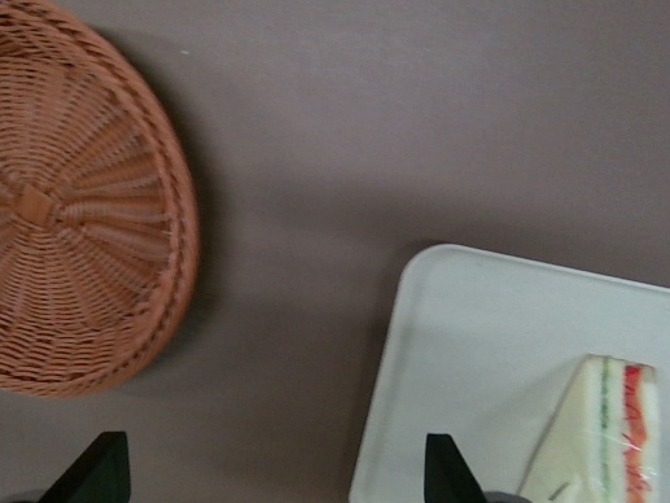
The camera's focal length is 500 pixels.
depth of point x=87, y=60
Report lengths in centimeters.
31.3 centimetres.
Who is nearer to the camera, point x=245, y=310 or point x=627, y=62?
Point x=627, y=62.
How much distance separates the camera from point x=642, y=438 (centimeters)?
33.9 centimetres.
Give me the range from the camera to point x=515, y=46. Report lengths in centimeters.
33.2 centimetres.
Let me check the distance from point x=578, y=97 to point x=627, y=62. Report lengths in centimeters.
3.3 centimetres.
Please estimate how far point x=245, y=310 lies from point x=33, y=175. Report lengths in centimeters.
19.4 centimetres.
